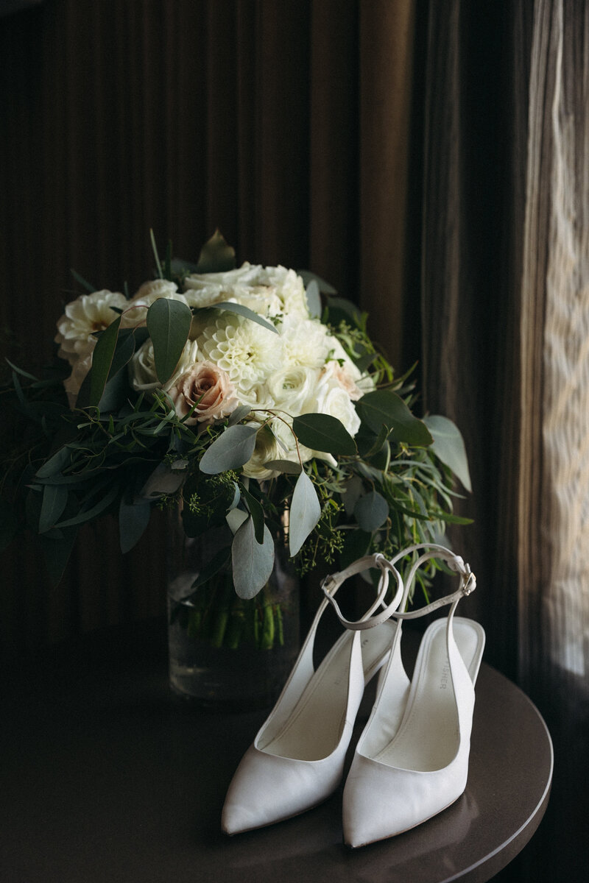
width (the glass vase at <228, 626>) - 111 millimetres.
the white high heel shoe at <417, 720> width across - 72 millimetres.
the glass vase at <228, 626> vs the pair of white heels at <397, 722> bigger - The pair of white heels.
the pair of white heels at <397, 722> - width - 153 millimetres.
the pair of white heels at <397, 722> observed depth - 779 millimetres.
